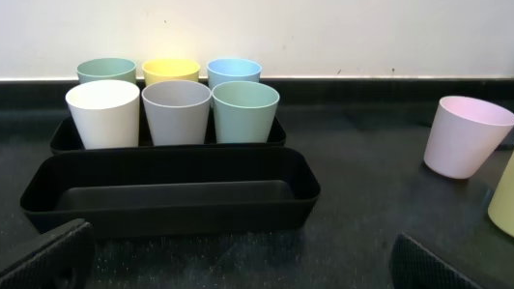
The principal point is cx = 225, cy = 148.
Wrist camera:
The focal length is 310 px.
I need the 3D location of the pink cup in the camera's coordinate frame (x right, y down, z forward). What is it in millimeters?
(275, -15, 354)
